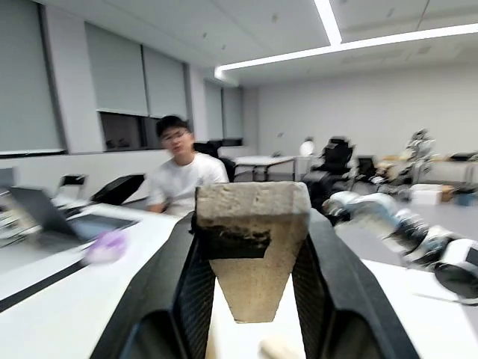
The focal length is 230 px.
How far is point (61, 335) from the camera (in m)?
0.438
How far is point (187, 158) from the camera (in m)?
1.392
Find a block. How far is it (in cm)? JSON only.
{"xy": [252, 224], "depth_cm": 6.5}
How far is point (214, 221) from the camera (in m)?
0.064
